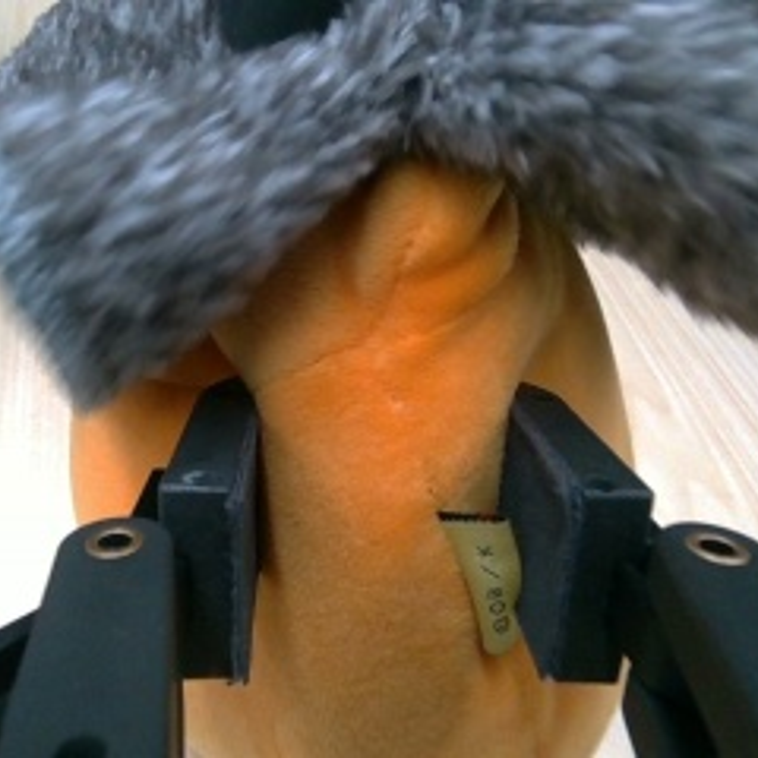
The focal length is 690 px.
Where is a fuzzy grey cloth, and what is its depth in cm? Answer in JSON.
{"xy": [396, 143], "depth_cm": 7.3}
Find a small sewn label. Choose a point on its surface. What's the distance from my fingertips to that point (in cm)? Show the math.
Where the fingertips would meet: pixel (360, 419), depth ≈ 11.2 cm
Small sewn label: pixel (487, 582), depth ≈ 8.4 cm
Forward = object depth − fingertip depth = 8.4 − 11.2 = -2.8 cm
Right of the fingertips ≈ 1.3 cm
Down from the fingertips ≈ 1.8 cm
Straight-line distance = √(forward² + right² + down²) = √((-2.8)² + 1.3² + 1.8²) = 3.6 cm
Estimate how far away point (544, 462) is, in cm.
7.6
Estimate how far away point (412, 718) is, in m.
0.086
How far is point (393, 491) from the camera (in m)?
0.082
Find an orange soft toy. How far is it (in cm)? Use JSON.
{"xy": [396, 475], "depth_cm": 8.2}
